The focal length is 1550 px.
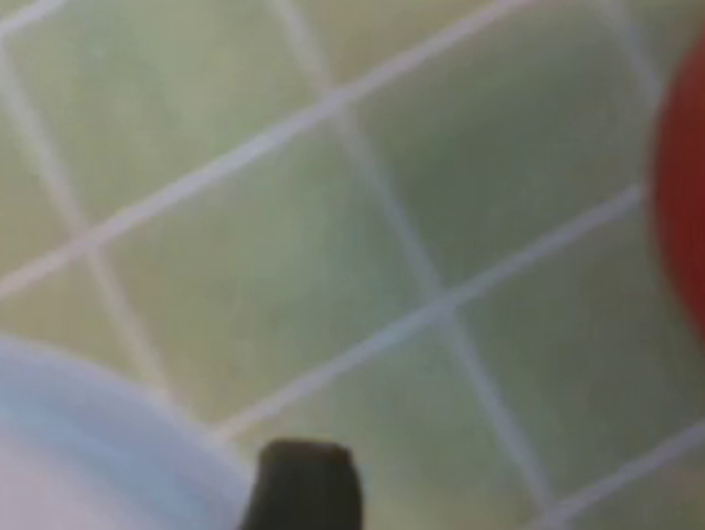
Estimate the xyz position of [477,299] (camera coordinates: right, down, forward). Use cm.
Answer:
(2.1, 0.6, 26.8)

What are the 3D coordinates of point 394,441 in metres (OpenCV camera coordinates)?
(0.007, 0.030, 0.266)

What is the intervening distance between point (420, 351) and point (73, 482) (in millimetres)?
63

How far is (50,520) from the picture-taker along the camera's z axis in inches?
10.21

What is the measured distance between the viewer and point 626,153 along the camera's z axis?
271mm

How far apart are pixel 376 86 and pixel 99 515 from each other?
88mm

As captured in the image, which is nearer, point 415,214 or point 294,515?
point 294,515

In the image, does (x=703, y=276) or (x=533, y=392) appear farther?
(x=533, y=392)

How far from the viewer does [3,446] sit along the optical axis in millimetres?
260

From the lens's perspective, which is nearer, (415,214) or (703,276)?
(703,276)

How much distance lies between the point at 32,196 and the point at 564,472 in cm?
10.3

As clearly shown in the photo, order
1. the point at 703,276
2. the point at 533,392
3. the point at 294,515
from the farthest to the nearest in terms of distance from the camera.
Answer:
1. the point at 533,392
2. the point at 703,276
3. the point at 294,515

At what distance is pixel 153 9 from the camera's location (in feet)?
0.89

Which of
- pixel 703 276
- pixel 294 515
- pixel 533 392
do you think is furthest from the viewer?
pixel 533 392

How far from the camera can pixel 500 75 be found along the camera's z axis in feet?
0.89

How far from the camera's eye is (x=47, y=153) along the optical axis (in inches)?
10.55

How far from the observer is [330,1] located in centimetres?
27.2

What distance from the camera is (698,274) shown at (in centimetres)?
22.6

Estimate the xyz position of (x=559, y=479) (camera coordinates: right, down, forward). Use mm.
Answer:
(35, 36, 266)

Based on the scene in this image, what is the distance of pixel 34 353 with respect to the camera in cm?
24.6

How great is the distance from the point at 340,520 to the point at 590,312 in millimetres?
177

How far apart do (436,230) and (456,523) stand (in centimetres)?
5.0
